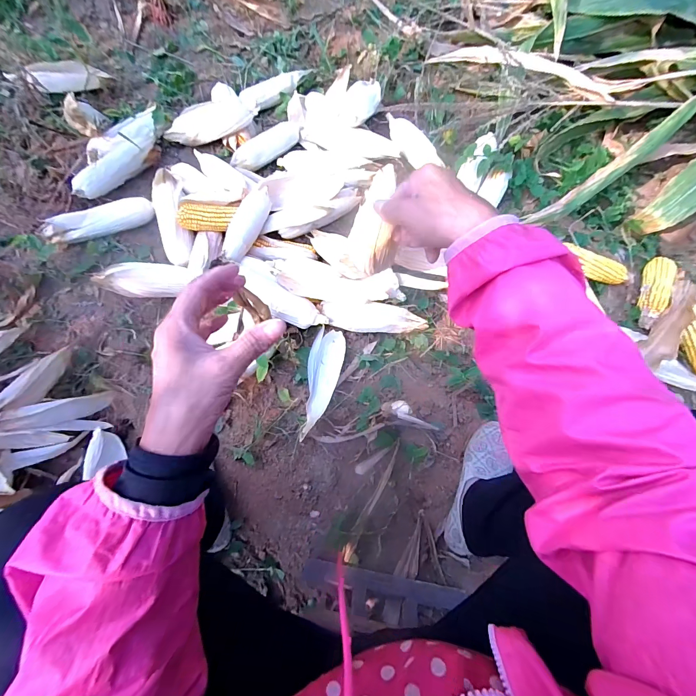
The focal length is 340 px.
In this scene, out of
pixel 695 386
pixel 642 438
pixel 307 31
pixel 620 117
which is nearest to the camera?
pixel 642 438

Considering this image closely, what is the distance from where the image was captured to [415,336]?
719 millimetres

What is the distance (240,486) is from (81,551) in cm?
46.7

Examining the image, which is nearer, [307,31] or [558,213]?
[558,213]

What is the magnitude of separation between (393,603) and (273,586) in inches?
8.55

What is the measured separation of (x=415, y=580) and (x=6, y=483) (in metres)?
0.72

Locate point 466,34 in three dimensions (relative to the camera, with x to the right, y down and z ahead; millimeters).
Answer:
(311, -822, 902)

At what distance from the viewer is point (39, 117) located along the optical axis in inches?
30.98

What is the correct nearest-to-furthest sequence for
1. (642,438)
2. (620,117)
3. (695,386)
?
1. (642,438)
2. (695,386)
3. (620,117)

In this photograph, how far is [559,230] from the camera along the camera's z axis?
77.3 centimetres

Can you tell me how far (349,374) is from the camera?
0.70 metres

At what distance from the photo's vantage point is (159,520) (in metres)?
0.23

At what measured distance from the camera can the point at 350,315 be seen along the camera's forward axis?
0.71m

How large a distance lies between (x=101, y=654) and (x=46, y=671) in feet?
0.09

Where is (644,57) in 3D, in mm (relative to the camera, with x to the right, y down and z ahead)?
(656, -643, 760)

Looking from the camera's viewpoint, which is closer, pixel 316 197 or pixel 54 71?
pixel 316 197

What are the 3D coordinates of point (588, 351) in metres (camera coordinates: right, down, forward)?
(0.162, 0.002, 0.232)

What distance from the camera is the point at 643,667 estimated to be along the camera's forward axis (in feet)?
0.52

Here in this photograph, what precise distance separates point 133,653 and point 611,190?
1090 millimetres

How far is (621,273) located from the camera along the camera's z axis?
71.9 centimetres

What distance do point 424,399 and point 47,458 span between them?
71.8 centimetres

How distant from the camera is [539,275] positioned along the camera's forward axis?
0.809ft

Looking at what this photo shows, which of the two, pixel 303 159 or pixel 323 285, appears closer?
pixel 323 285
